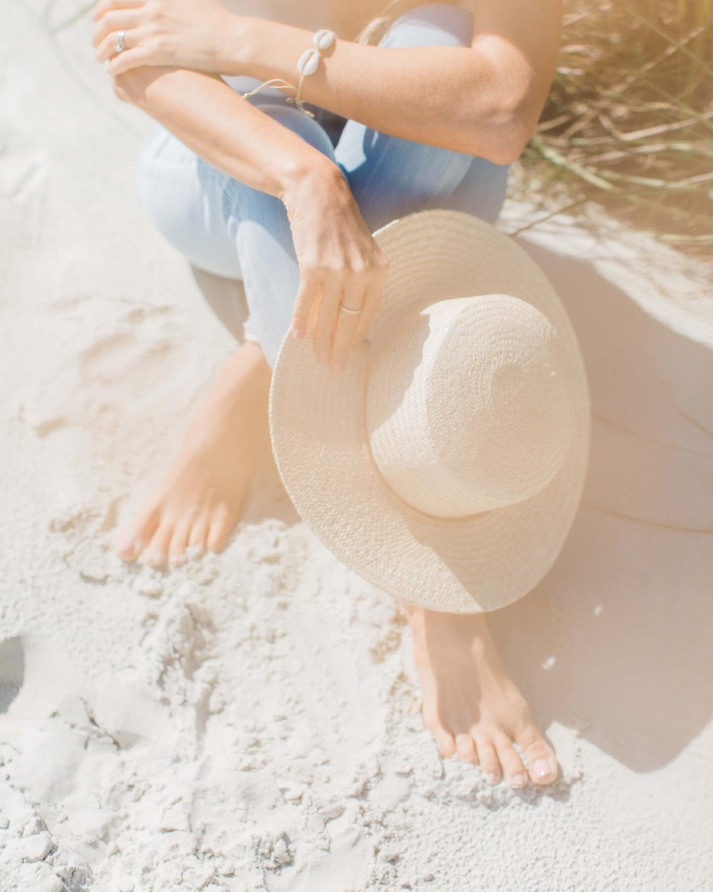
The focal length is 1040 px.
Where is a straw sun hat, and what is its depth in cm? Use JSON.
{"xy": [440, 423], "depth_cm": 85.0}
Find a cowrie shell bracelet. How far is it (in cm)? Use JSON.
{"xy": [302, 68], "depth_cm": 91.6}
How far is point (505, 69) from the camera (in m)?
0.901
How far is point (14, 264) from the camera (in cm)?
125.6
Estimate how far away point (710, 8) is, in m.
1.296
